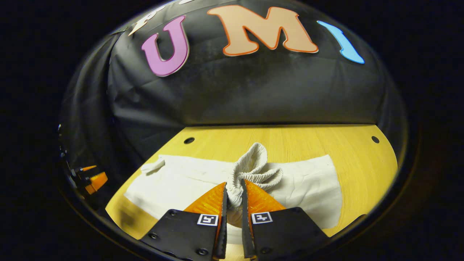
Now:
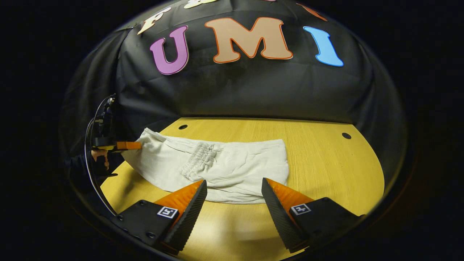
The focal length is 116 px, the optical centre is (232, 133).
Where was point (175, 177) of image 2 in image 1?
hidden
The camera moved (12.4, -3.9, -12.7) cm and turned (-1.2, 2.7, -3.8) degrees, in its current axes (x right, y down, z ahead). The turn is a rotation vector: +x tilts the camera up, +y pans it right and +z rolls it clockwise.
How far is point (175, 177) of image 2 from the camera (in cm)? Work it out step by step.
In image 1: hidden, so can't triangulate
Depth by eye ~ 30.3 cm
